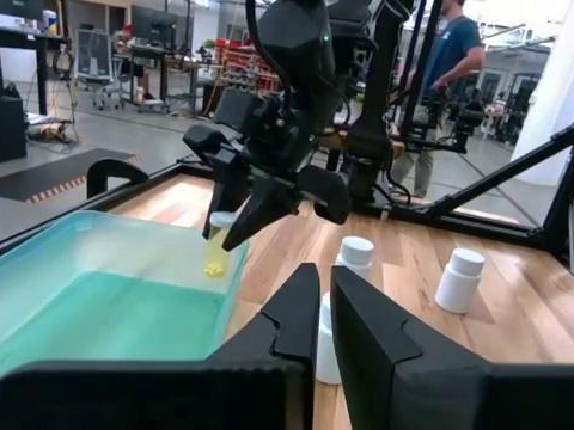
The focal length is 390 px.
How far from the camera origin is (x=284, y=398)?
1.43 inches

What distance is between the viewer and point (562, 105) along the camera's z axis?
348.1cm

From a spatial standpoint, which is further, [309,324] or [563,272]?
[563,272]

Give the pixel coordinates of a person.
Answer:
(451,48)

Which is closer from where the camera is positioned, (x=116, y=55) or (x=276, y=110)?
(x=276, y=110)

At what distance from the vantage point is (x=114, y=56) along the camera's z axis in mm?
5196

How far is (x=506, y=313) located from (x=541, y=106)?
155.48 inches

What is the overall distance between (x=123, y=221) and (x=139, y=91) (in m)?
5.692

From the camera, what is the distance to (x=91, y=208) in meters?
0.550

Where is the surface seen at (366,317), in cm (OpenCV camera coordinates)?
(1.6, 2.1, 7.8)

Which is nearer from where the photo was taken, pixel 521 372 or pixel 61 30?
pixel 521 372

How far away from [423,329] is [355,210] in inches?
27.09

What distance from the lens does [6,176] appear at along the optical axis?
290.0 centimetres

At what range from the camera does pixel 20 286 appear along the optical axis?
1.123 ft

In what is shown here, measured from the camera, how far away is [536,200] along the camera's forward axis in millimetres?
3631

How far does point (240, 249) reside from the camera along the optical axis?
40.8 centimetres

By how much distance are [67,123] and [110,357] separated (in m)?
4.420

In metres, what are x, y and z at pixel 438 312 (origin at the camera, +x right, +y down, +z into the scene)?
(0.182, 0.118, 0.462)
